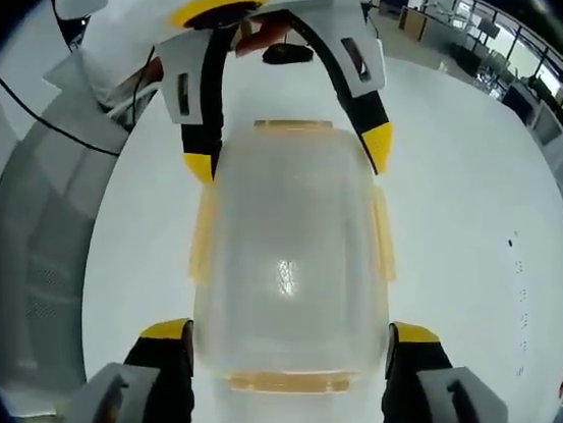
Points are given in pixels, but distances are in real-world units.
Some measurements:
**What is the distance between pixel (116, 176) and pixel (142, 216), measured point to point? Spell it out.**
Ten centimetres

**Okay, how far behind pixel (116, 176) does pixel (239, 83) sit? Spell it out.**
Eight centimetres

**From the camera, how far is pixel (142, 216)? Spell it out.**
Twenty-one centimetres

**how far away is pixel (238, 168) from pixel (239, 83)
Spell it out.**
Twenty-six centimetres

**nearer the camera? pixel (238, 168) or pixel (384, 118)**
Pixel (384, 118)

**What depth would a depth sensor at the camera report for pixel (389, 103)? Spell it out.**
Twenty-nine centimetres

**What's the spatial distance between pixel (419, 113) and pixel (384, 118)? Spell it out.**
Twenty-seven centimetres

**what depth is pixel (419, 113) at
Spell it out.**
Twenty-eight centimetres

